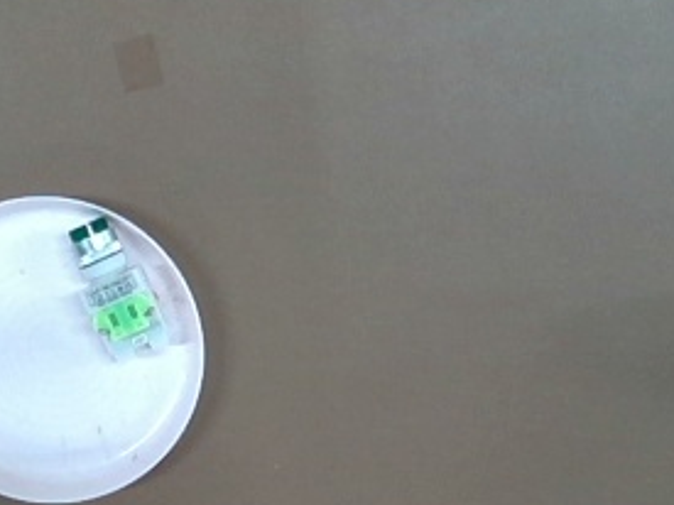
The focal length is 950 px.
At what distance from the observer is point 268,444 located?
1.895 ft

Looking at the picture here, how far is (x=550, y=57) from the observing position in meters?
0.569

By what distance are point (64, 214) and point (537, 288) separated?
284 mm

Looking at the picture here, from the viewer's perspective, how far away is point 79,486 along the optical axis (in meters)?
0.559

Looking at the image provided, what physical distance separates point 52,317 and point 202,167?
0.418ft

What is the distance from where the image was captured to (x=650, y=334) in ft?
1.936

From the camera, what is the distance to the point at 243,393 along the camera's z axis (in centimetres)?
57.3

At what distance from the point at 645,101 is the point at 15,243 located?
378 millimetres

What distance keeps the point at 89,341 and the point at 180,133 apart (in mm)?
136

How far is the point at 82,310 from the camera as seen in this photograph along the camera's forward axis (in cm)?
55.7

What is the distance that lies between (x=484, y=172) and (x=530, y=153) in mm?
29

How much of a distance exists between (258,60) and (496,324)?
0.691ft

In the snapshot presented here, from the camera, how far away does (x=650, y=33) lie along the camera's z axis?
57.2 centimetres

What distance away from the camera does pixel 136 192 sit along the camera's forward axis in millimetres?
556

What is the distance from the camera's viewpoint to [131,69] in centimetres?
54.9

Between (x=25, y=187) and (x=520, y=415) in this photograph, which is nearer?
(x=25, y=187)

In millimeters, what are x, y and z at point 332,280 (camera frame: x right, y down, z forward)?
(-4, 17, 571)

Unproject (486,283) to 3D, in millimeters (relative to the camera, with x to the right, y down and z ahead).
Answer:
(87, 19, 579)

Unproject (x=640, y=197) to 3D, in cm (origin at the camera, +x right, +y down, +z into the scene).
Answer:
(17.6, -3.2, 58.1)
